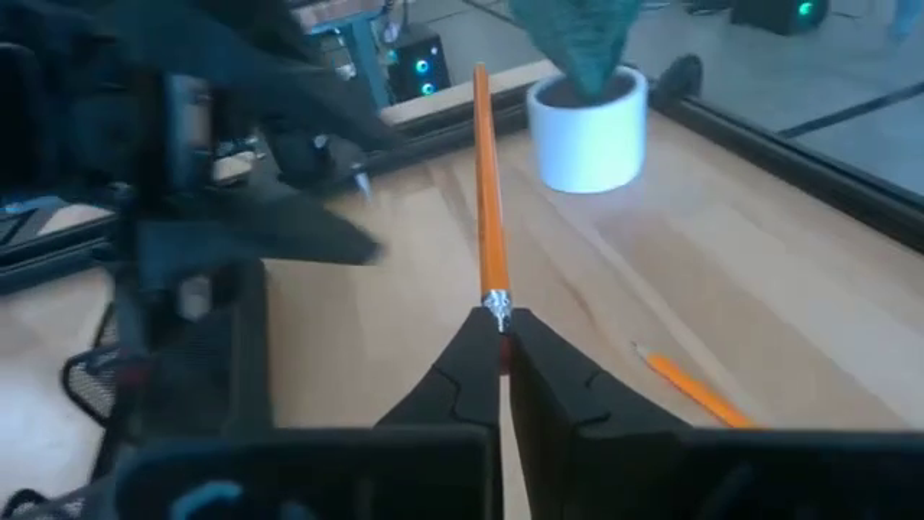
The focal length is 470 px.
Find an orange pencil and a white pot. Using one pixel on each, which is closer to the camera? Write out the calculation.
Orange pencil: at (659, 361), depth ~ 26.0 cm
White pot: at (588, 137), depth ~ 36.9 cm
Comparison: 26.0 < 36.9
Closer to the camera: orange pencil
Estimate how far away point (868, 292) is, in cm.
26.8
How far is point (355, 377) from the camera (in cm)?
29.6
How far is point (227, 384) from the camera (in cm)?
30.9
